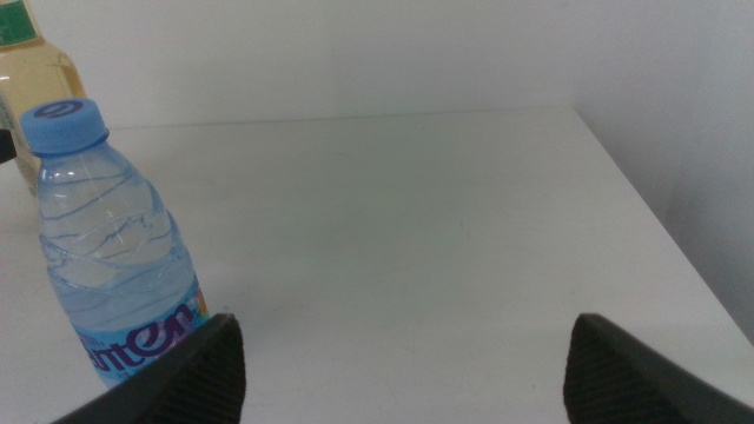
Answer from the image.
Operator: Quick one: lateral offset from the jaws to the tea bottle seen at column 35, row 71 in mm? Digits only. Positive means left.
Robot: 261
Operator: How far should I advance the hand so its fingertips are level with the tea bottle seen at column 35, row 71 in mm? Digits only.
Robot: 305
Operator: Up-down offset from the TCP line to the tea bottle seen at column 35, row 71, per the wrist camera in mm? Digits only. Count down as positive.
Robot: -35
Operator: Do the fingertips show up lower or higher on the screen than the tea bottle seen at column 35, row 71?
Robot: lower
